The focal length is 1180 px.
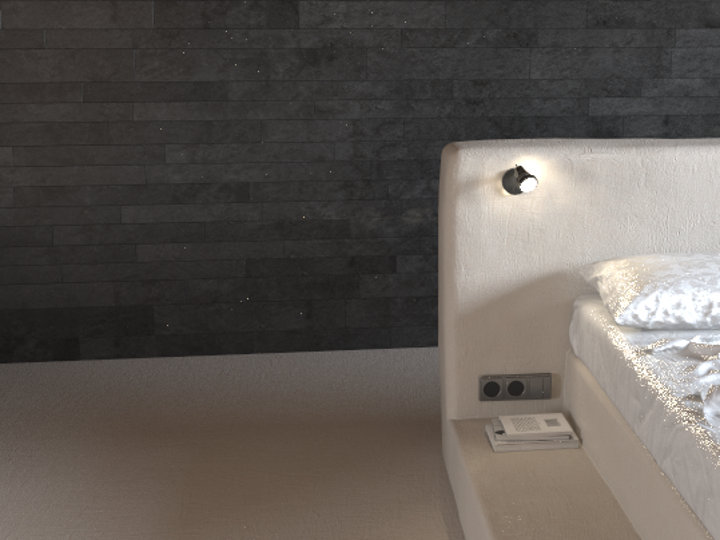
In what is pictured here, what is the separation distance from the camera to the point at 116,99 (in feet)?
16.6

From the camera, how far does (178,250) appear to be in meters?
5.23

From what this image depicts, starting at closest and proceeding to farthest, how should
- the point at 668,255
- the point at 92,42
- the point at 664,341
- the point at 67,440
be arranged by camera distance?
1. the point at 664,341
2. the point at 668,255
3. the point at 67,440
4. the point at 92,42

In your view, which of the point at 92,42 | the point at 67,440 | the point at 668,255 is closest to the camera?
the point at 668,255

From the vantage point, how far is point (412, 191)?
17.2ft

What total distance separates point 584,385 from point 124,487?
155cm

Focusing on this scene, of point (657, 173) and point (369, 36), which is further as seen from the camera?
point (369, 36)

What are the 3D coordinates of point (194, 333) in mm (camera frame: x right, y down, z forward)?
(-731, 279, 5326)

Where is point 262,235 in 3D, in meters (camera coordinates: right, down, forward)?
(-0.43, -0.15, 5.25)

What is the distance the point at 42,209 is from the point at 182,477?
164 centimetres

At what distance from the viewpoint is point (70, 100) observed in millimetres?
5045

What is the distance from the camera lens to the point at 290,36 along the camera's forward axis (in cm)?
505

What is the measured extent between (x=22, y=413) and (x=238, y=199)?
1.26 meters

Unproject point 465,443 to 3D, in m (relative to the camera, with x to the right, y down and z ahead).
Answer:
(0.34, 0.55, 3.76)

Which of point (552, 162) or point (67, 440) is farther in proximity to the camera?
point (67, 440)

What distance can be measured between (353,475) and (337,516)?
319mm

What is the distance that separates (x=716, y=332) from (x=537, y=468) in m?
0.67

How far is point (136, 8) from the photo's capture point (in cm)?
498

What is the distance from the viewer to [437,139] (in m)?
5.21

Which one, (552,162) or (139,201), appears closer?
(552,162)

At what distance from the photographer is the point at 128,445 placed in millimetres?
4343

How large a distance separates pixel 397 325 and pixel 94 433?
59.7 inches

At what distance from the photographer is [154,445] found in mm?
4339
